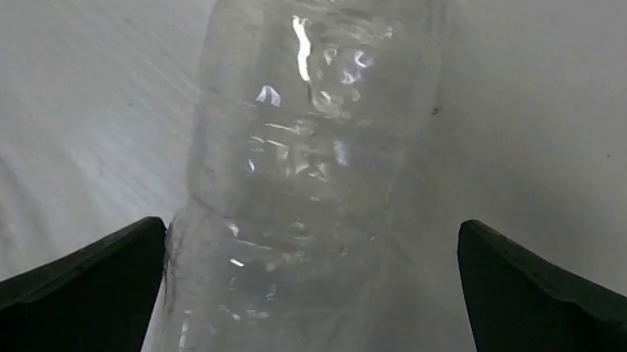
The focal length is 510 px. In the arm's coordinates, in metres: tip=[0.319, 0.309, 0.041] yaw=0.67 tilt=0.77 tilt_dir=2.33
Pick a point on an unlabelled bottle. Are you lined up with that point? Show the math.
Unlabelled bottle: at (305, 117)
Where the gripper would land if it went straight down: (318, 216)
Error right in the picture ~ -0.005 m
Error up in the picture ~ 0.033 m
Picture right, in the arm's axes = (cos(yaw), sin(yaw)) = (cos(0.67), sin(0.67)) = (0.784, 0.621)
Picture up, in the arm's axes = (-sin(yaw), cos(yaw)) = (-0.621, 0.784)
Move = error right * picture right + error up * picture up = -0.005 * (0.784, 0.621) + 0.033 * (-0.621, 0.784) = (-0.024, 0.023) m
Target = tip + move = (0.319, 0.309) + (-0.024, 0.023) = (0.295, 0.332) m
Distance to move = sqrt((-0.024)**2 + 0.023**2) = 0.033 m
Lined up (within 0.02 m)? 0.033 >= 0.02, so no
